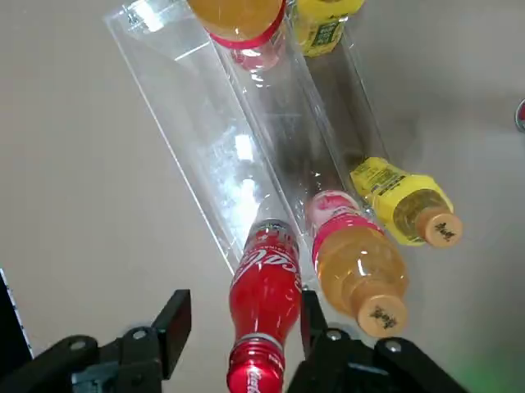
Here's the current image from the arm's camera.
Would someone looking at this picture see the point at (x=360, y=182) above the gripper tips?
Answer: yes
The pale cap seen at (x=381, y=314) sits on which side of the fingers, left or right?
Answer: right
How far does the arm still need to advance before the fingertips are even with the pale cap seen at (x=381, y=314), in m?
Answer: approx. 0.028 meters
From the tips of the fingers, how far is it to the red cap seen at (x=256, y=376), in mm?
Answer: approx. 32 millimeters
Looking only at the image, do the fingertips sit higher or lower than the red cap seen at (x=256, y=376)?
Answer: higher
